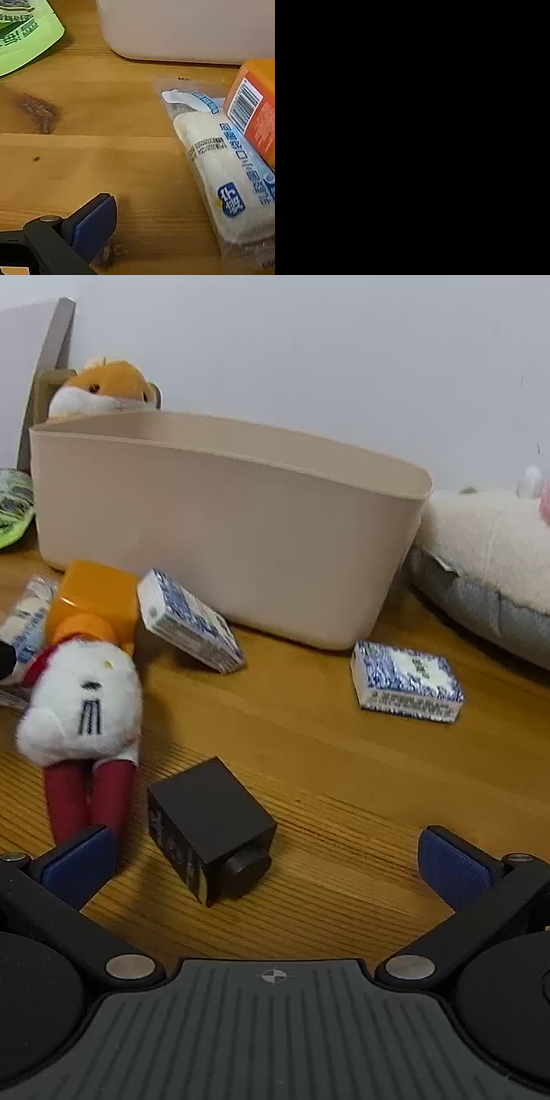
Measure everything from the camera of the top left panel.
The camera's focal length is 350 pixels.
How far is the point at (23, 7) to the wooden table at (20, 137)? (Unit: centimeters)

Best guess: 14.7 centimeters.

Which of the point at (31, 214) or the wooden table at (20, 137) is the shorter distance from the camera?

The point at (31, 214) is closer.

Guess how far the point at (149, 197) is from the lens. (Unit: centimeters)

Its depth is about 18.9 centimeters.

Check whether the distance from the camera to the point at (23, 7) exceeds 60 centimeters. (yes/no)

No.

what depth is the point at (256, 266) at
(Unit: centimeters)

Its depth is about 15.7 centimeters.

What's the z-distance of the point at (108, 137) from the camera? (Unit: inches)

It's 8.6 inches away.

